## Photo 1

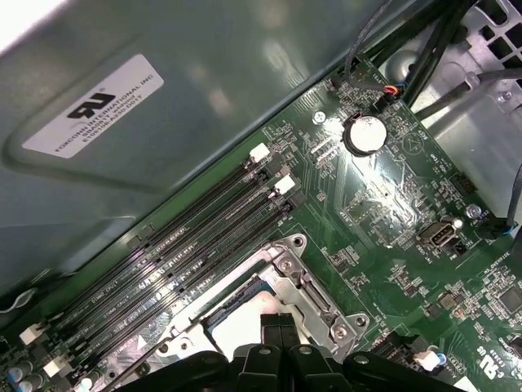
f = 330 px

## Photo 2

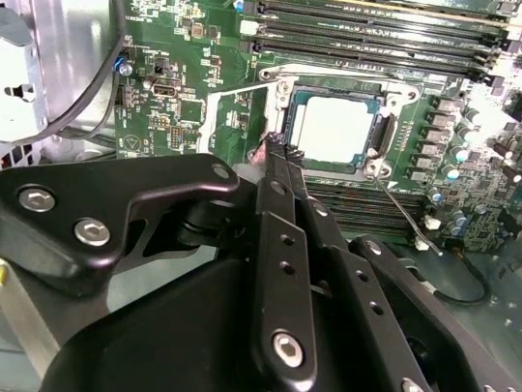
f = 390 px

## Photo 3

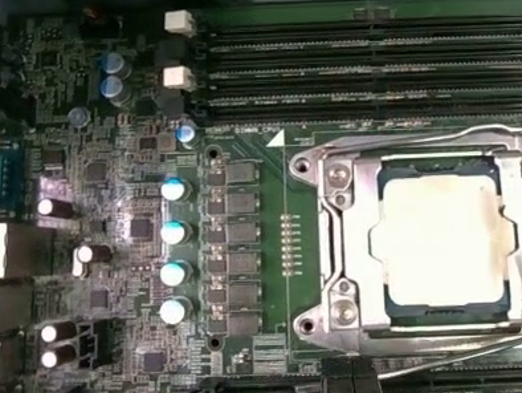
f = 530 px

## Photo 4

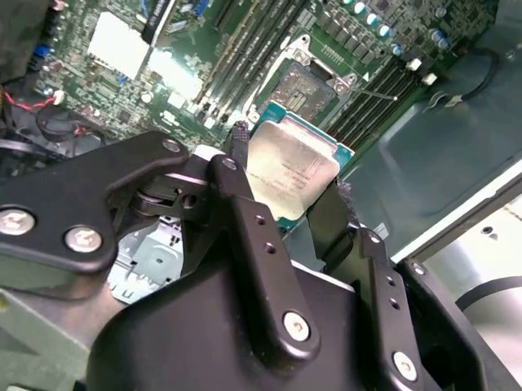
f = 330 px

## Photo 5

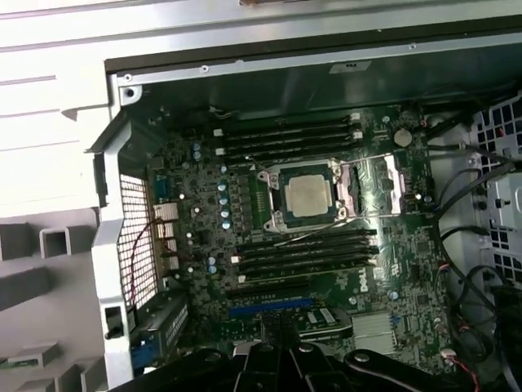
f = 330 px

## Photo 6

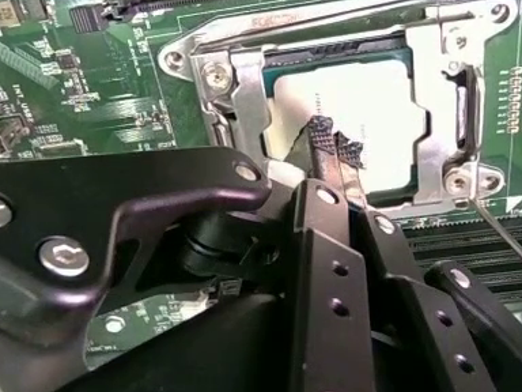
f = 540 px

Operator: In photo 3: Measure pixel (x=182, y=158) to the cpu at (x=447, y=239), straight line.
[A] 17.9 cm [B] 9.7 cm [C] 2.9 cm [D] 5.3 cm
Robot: [B] 9.7 cm
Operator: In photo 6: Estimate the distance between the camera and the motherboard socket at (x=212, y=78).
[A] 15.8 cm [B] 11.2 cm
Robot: [A] 15.8 cm
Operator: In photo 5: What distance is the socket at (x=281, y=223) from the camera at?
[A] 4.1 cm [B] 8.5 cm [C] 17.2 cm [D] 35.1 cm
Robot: [D] 35.1 cm
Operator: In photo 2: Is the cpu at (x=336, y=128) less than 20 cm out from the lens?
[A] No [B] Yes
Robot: [A] No
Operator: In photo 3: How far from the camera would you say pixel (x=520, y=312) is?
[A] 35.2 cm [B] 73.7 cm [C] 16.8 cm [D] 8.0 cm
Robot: [C] 16.8 cm
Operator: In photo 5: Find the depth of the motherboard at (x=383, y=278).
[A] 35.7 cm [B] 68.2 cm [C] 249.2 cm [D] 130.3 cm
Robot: [A] 35.7 cm
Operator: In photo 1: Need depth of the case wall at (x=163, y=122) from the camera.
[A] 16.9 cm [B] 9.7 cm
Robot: [B] 9.7 cm
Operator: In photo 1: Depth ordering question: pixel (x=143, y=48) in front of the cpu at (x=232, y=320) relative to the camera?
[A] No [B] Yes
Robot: [B] Yes
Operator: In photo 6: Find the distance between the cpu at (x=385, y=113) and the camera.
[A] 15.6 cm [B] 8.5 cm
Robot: [A] 15.6 cm
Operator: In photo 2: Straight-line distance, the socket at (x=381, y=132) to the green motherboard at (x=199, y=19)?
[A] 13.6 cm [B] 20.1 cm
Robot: [A] 13.6 cm
